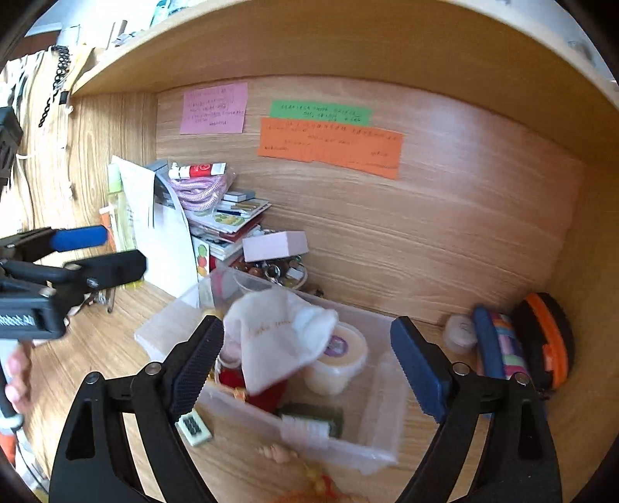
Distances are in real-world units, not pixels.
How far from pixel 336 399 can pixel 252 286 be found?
177 mm

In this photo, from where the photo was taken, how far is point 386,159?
28.4 centimetres

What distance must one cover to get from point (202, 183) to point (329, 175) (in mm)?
181

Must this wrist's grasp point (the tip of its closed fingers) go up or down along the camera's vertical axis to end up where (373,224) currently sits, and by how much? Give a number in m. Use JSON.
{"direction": "up", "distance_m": 0.083}

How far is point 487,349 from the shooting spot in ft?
0.773

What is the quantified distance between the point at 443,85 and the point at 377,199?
7.14 inches

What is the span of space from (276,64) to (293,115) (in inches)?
3.32

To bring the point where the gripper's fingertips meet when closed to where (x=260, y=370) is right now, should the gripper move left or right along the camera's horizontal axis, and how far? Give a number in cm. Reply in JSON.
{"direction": "left", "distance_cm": 3.7}

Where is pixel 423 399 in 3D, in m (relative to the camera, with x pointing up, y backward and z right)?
(-0.050, -0.066, 0.042)

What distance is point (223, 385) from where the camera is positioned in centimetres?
19.5

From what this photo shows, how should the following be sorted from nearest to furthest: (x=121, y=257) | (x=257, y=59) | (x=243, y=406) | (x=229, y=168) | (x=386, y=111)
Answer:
(x=121, y=257) → (x=243, y=406) → (x=257, y=59) → (x=386, y=111) → (x=229, y=168)

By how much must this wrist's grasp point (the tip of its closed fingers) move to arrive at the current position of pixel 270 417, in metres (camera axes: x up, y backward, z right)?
(-0.080, -0.015, -0.027)

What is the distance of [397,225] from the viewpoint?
1.041ft

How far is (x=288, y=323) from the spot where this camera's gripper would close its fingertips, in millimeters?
89

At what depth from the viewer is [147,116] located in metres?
0.338

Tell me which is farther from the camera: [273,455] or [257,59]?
[257,59]

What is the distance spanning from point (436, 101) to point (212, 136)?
0.349 meters

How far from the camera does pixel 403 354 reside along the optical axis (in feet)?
0.294

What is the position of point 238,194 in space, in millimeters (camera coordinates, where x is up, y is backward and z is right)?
(93, -335, -98)

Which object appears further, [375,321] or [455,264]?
[455,264]

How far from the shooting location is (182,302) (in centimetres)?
24.9

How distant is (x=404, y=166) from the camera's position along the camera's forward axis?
0.280 meters

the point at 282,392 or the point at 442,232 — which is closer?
the point at 282,392

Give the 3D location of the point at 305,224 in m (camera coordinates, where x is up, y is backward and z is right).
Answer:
(0.050, -0.364, 0.000)

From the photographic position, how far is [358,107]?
0.264 m

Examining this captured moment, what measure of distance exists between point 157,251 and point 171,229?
6.7cm

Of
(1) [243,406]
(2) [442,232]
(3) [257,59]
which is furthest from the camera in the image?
(2) [442,232]
